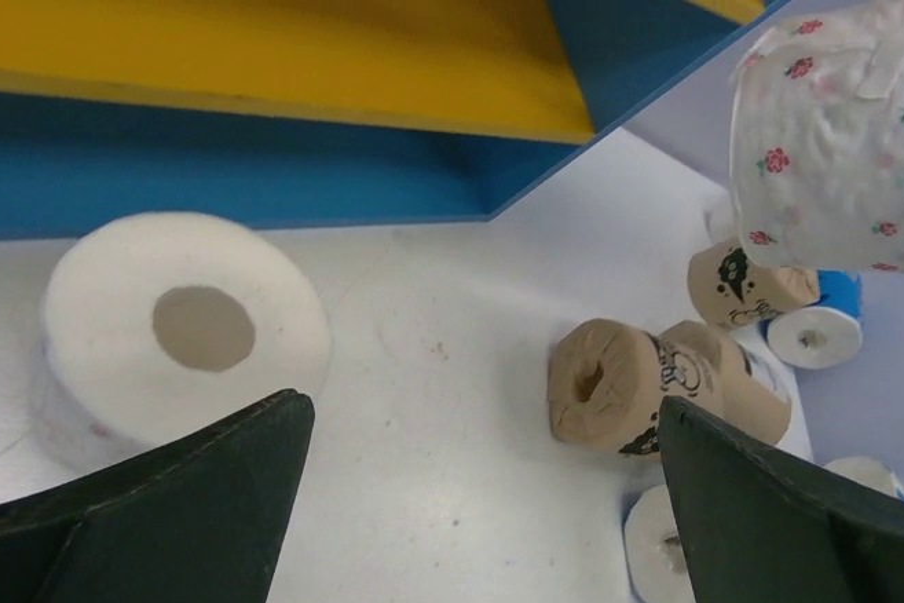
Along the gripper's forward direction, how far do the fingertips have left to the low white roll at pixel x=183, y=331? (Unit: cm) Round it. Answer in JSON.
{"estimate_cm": 7}
